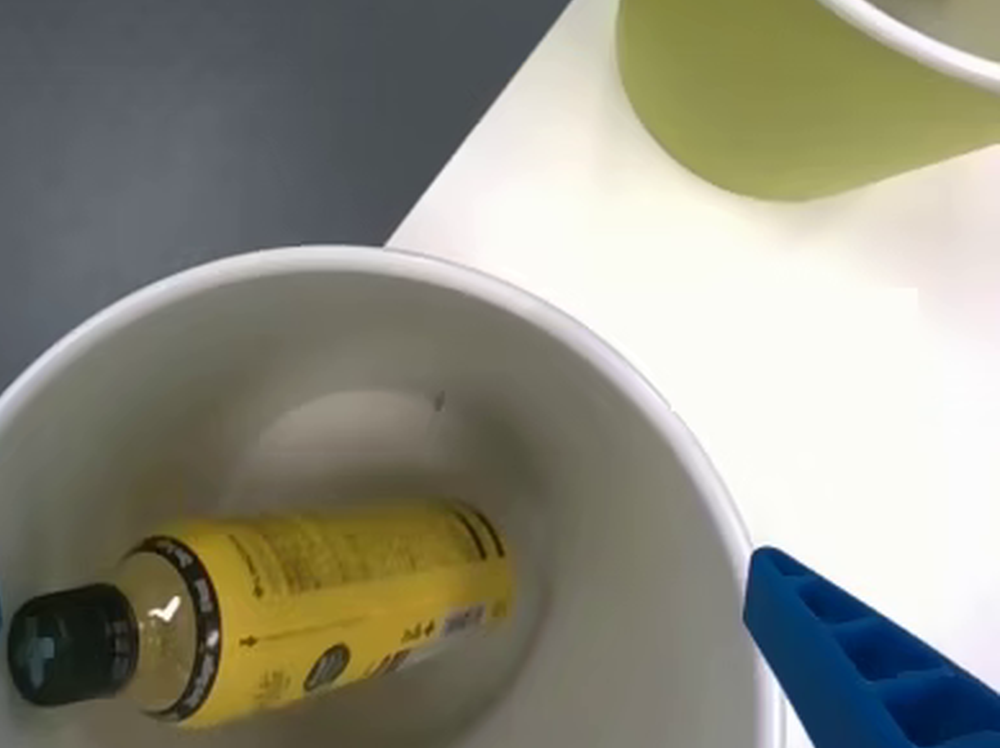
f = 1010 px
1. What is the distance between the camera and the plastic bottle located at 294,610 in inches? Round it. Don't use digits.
twelve inches
